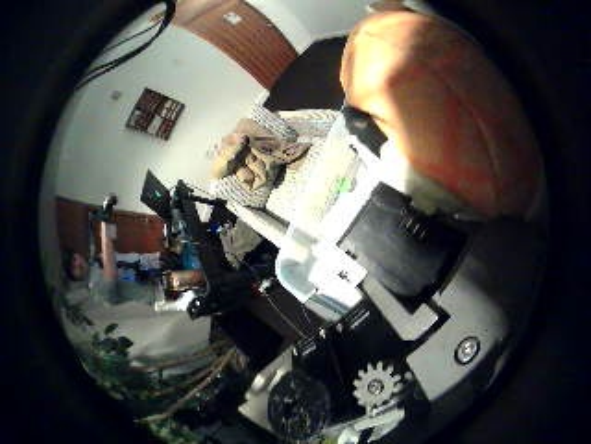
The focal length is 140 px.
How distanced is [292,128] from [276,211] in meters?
0.606

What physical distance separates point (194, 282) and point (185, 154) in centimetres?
197.0

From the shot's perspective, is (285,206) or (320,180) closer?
(320,180)

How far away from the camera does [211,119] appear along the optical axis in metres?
1.601

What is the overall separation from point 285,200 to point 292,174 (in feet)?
0.599

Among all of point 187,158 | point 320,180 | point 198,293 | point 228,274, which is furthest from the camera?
point 187,158

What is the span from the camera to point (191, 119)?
54.84 inches

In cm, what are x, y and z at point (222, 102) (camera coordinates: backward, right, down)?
(-156.7, -105.9, -174.8)

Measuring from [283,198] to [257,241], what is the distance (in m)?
0.459

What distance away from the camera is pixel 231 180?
2.550 ft

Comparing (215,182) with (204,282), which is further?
(215,182)

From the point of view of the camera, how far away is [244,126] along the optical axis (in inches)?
27.87

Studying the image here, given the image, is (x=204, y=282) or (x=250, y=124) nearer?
(x=204, y=282)

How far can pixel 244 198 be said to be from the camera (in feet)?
2.913

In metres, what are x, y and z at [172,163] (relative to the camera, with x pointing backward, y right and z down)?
(-1.504, -1.707, -0.777)

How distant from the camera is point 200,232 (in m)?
0.739

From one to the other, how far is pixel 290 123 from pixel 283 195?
49.4 centimetres

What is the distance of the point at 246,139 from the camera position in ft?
2.051

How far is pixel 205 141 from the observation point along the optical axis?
1.716m

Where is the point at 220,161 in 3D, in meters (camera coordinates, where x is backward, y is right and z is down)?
(-0.651, -0.377, -0.296)

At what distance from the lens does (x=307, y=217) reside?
10.32 inches

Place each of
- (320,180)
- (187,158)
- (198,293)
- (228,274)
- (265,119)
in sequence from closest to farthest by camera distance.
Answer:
(320,180) → (198,293) → (228,274) → (265,119) → (187,158)

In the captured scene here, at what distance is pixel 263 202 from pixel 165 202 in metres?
0.687
